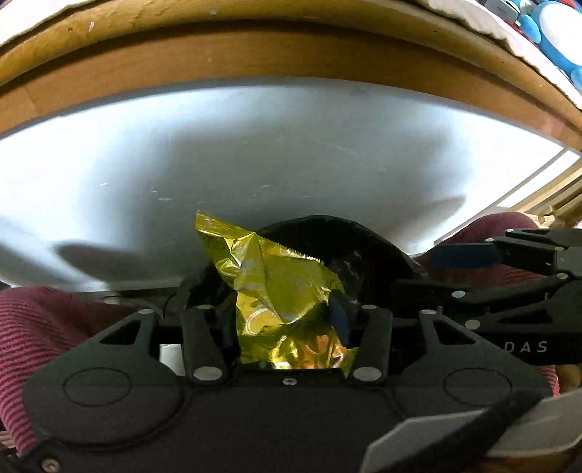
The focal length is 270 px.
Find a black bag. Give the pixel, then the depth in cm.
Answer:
(364,236), 32.1 cm

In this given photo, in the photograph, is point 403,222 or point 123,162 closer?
point 123,162

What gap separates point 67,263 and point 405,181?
577 millimetres

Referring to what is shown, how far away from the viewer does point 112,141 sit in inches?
7.10

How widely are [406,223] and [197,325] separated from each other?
0.470m

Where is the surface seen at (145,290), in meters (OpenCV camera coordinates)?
(-0.332, 0.139, 0.562)

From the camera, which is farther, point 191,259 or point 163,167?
point 191,259

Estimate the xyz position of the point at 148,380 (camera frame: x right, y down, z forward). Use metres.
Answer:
(-0.033, 0.036, 0.051)

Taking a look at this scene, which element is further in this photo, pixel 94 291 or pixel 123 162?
pixel 94 291

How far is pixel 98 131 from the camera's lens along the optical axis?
165 millimetres

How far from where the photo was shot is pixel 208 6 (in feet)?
0.269

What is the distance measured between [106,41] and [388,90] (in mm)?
199

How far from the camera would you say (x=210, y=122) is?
0.193 meters

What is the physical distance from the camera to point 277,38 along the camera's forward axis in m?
0.115

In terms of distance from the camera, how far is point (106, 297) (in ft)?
1.742

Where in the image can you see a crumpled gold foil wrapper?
(276, 283)

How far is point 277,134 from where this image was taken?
222 mm

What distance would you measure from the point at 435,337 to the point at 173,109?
203 millimetres

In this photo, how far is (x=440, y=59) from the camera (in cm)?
12.8
